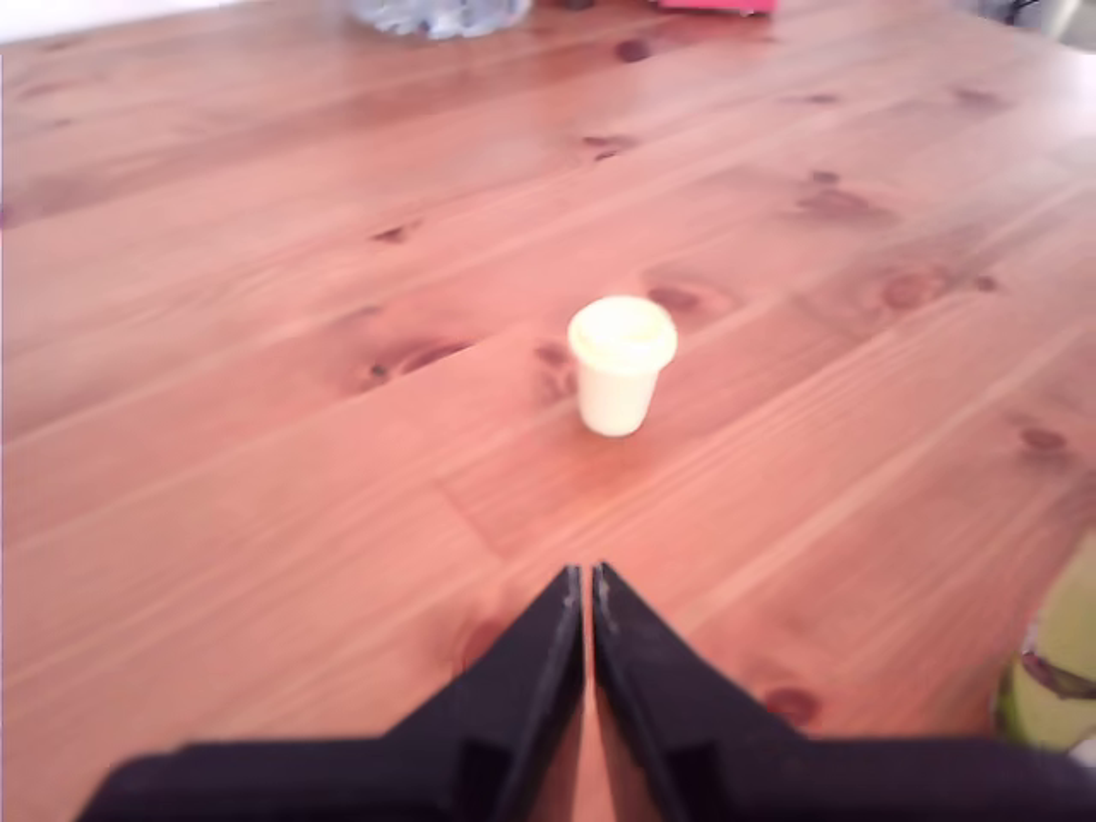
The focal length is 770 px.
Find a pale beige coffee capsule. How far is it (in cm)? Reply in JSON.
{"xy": [620, 365], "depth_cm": 25.3}
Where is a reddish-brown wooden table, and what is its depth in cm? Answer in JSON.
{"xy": [257, 428], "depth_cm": 27.8}
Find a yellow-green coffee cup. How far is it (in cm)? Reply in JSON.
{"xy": [1055, 672], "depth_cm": 18.4}
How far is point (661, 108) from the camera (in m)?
0.485
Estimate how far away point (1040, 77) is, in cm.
55.0
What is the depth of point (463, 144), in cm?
43.8
